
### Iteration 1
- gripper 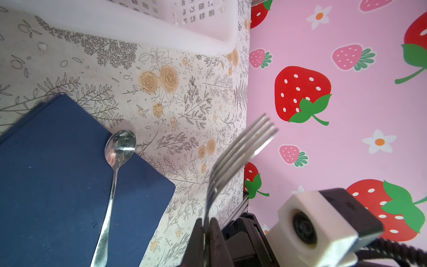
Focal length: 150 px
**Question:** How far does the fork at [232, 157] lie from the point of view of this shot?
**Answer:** About 8.4 cm.

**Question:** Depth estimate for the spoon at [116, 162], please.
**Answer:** The camera is 18.6 cm from the spoon at [116, 162].


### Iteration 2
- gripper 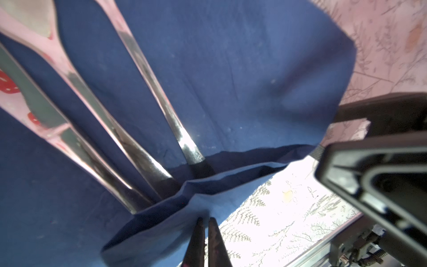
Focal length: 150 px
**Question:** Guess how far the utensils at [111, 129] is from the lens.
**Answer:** The depth is 6.8 cm.

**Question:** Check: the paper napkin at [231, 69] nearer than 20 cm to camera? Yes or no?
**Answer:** Yes.

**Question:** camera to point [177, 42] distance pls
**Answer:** 6.5 cm or so.

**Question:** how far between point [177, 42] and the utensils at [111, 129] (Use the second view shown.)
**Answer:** I get 4.7 cm.

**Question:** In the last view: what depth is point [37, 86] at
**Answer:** I'd estimate 5.6 cm.


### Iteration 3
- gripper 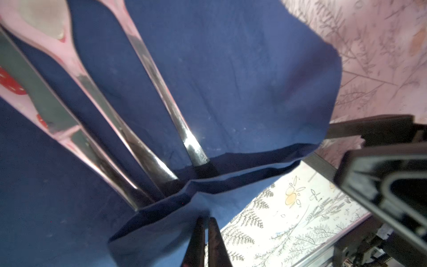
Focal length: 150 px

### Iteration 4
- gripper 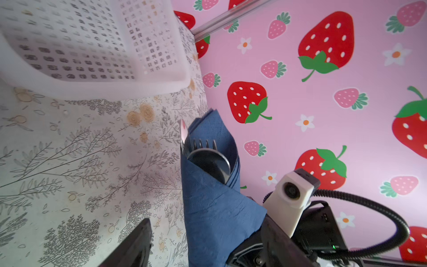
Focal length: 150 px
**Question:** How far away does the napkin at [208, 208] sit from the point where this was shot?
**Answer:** Maybe 12.4 cm.

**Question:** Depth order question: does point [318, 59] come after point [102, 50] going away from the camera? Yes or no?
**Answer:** Yes.

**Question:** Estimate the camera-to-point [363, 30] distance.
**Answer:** I'd estimate 49.0 cm.

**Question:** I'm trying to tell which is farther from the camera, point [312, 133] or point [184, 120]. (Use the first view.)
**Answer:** My answer is point [312, 133].

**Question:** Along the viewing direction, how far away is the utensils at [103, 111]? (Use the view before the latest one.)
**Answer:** The camera is 6.5 cm from the utensils at [103, 111].

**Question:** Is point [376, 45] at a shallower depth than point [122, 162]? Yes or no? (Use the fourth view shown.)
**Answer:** No.

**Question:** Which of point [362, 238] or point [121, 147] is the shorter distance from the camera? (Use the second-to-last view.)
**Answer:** That's point [121, 147].

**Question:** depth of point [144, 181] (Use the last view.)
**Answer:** Approximately 29.2 cm.

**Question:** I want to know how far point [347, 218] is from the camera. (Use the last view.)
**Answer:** It's about 56.9 cm away.

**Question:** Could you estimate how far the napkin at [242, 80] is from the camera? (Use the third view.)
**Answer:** The camera is 8.0 cm from the napkin at [242, 80].

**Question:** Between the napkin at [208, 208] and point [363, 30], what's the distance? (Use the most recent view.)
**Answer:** The distance is about 73.8 cm.

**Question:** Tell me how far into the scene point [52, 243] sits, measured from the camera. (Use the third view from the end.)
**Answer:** Around 7.6 cm.

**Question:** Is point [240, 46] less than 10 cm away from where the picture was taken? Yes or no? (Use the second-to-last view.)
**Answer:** Yes.

